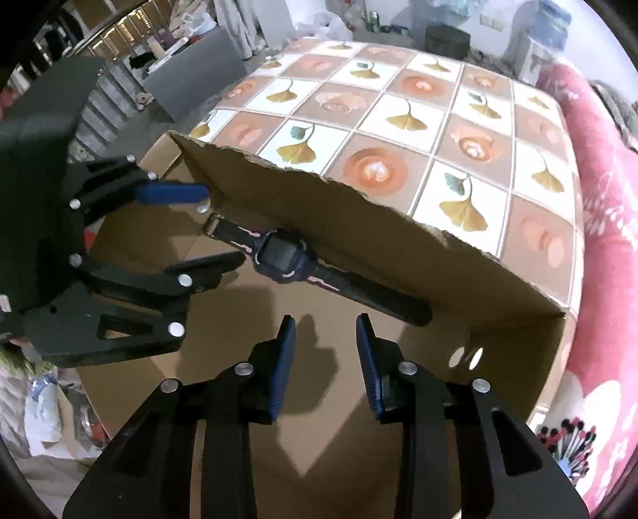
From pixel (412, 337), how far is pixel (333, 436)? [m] about 0.096m
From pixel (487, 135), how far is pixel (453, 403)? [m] about 0.302m
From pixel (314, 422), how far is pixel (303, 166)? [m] about 0.228m
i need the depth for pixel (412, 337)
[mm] about 166mm
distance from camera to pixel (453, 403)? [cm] about 6.3cm
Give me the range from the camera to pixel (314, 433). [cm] about 15.3cm
